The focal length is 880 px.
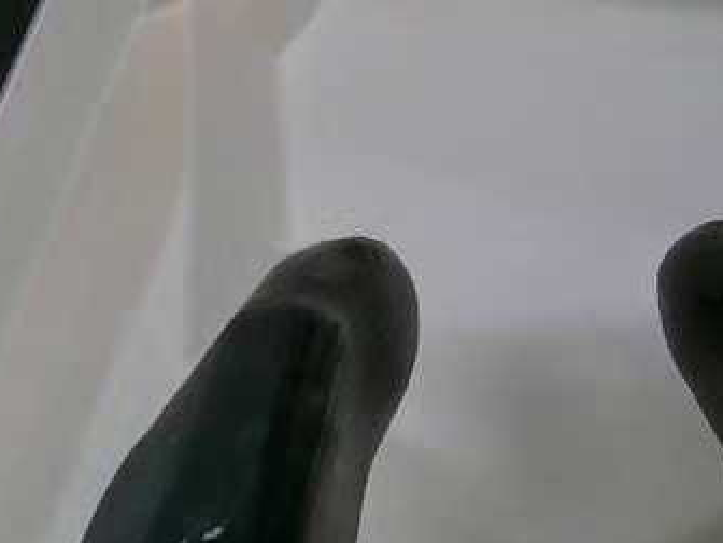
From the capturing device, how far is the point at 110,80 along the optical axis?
0.759 feet

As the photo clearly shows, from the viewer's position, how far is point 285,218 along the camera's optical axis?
0.194 m

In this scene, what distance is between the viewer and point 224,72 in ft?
0.687

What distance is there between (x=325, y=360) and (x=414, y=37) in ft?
0.409

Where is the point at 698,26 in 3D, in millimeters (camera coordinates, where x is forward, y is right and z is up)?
(136, 55, 40)

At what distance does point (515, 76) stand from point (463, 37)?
0.057 feet

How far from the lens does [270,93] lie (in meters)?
0.204

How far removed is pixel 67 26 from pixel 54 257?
0.197 feet

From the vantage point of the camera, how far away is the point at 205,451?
0.064 metres

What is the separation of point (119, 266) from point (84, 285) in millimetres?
12

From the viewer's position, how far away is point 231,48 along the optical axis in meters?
0.209

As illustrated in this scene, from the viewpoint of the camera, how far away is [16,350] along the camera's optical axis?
239mm

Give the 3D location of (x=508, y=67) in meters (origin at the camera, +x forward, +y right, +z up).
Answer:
(0.162, 0.028, 0.039)

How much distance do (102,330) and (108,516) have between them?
164 mm

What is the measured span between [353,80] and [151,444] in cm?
13.6

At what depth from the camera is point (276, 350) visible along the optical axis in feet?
0.231

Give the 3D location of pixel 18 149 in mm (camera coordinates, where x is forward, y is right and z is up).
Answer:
(236, -88, 32)

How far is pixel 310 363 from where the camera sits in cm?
7.0
